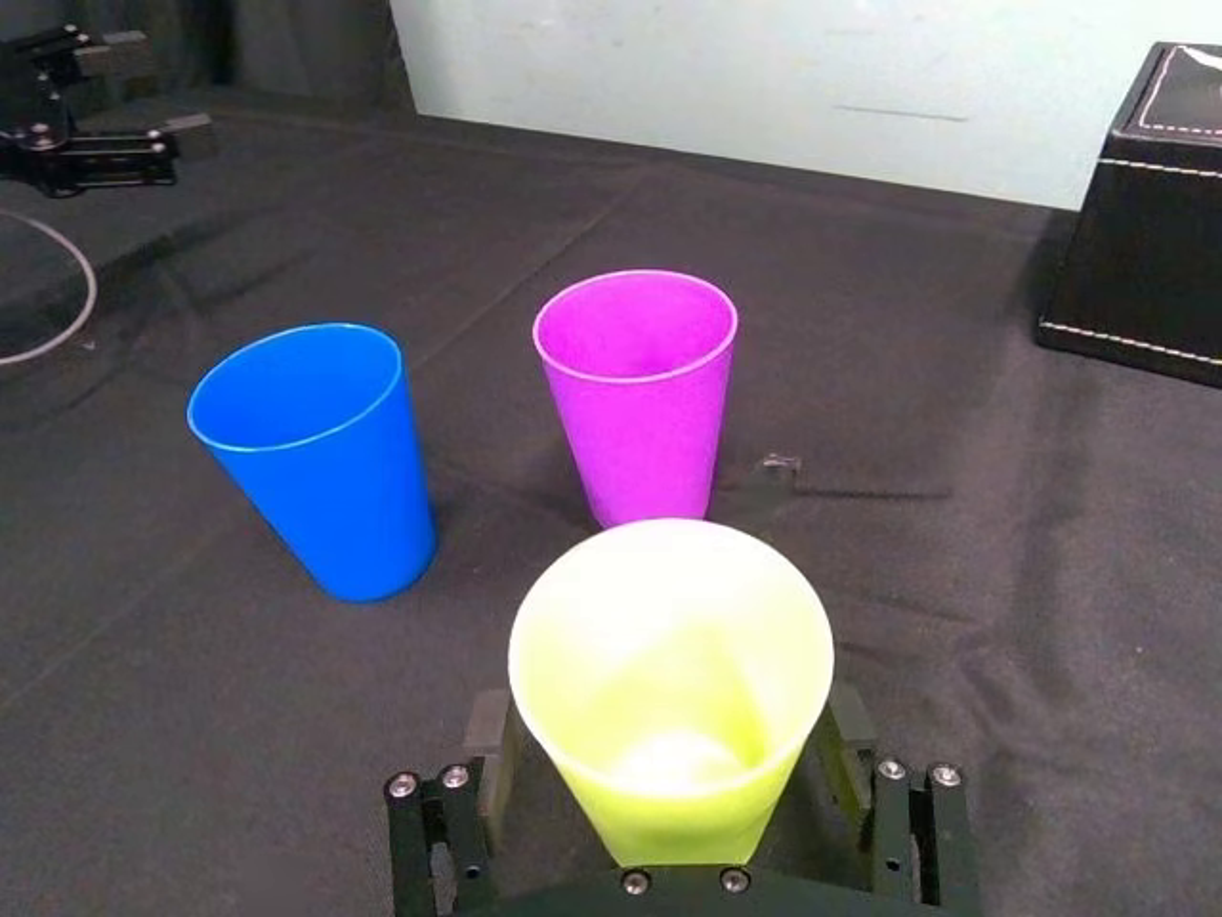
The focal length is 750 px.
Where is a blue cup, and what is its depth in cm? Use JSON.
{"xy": [302, 411], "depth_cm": 26.0}
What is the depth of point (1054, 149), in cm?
64.4
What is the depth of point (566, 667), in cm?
16.7
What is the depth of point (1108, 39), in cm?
57.8
